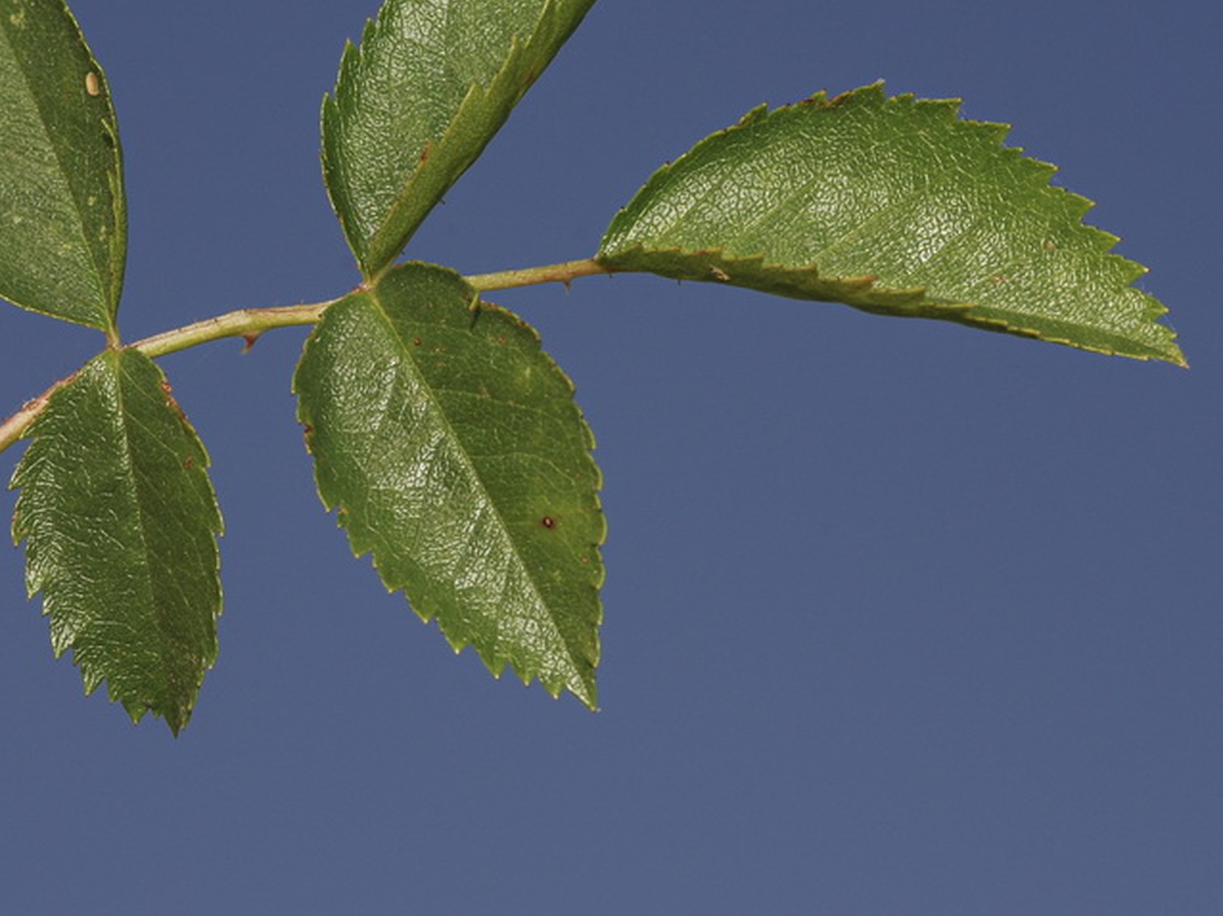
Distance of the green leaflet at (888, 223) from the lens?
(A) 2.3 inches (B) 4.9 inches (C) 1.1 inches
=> (B)
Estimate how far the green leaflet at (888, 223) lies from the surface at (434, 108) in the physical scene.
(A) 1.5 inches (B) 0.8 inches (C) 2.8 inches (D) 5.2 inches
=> (B)
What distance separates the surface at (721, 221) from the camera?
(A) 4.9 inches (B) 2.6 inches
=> (A)
